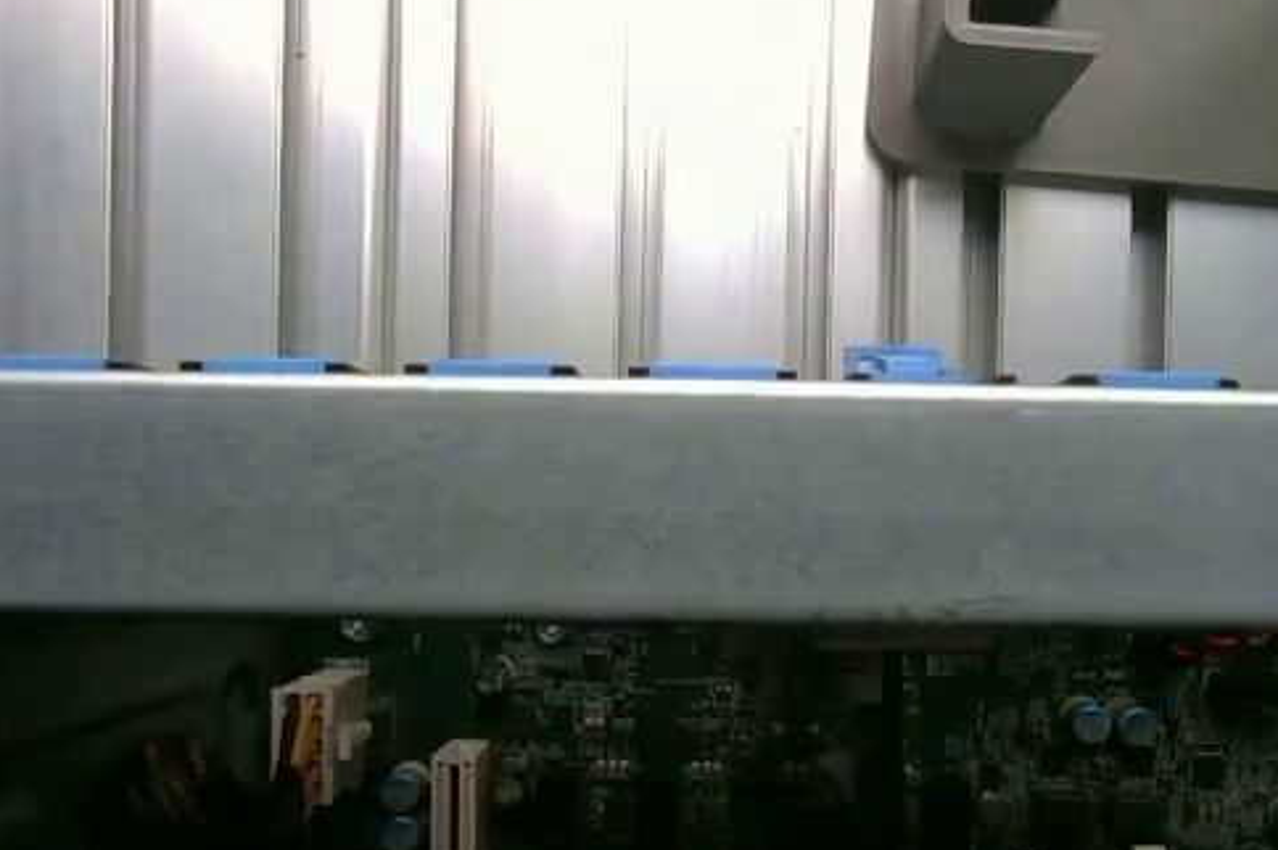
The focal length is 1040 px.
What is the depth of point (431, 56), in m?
0.238
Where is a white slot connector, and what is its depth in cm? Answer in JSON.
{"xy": [318, 719], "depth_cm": 19.9}
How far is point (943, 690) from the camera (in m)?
0.224
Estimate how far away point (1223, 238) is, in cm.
24.2
